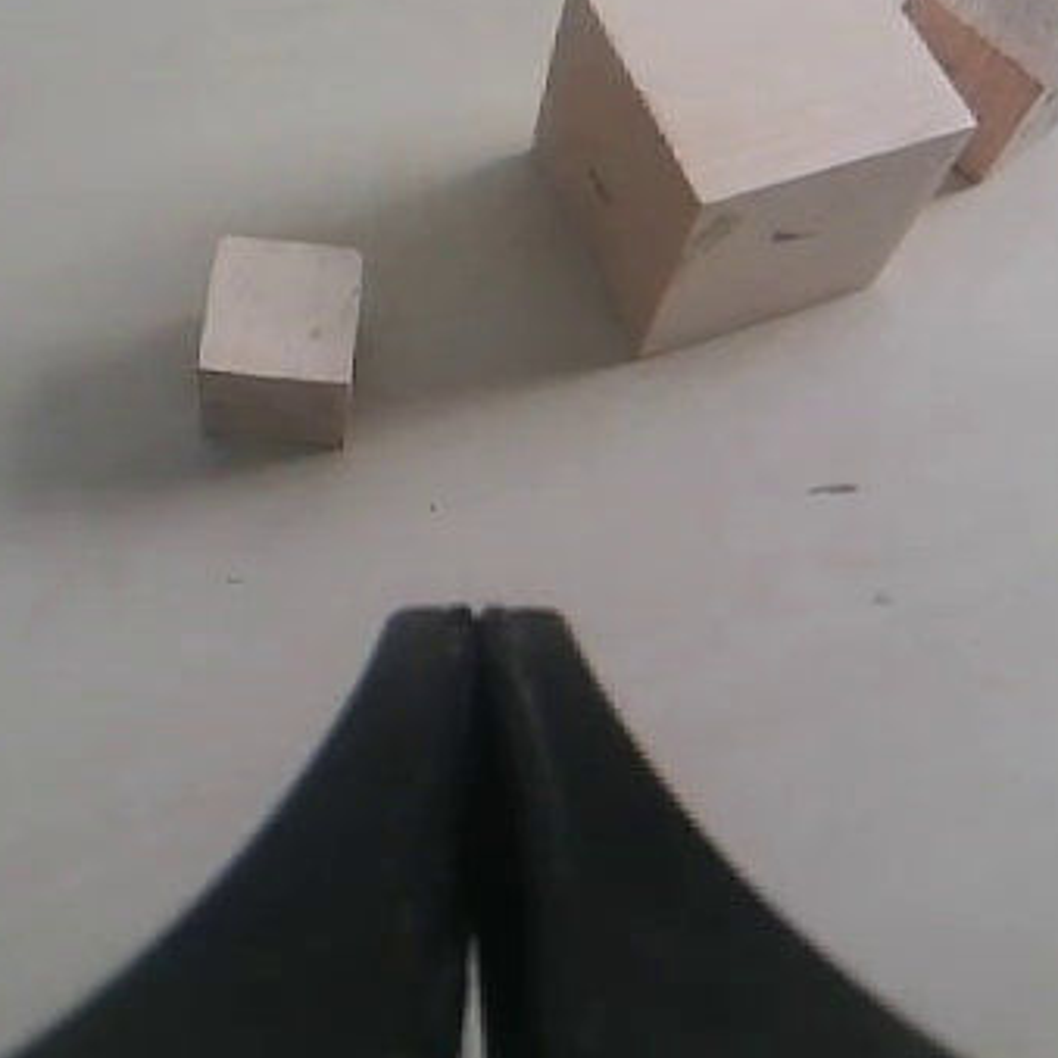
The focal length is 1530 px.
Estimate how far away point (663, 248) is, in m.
0.396
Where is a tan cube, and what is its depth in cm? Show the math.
Location: (753, 126)
Opposite edges: (570, 206), (910, 29)
Apparent span = sqrt((910 - 570)^2 + (206 - 29)^2) = 383 px
True span ≈ 10.4 cm
Depth = focal length * true span / apparent span = 1530 * 10.4 / 383 = 41.5 cm
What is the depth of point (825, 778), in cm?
38.1
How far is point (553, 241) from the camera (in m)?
0.454
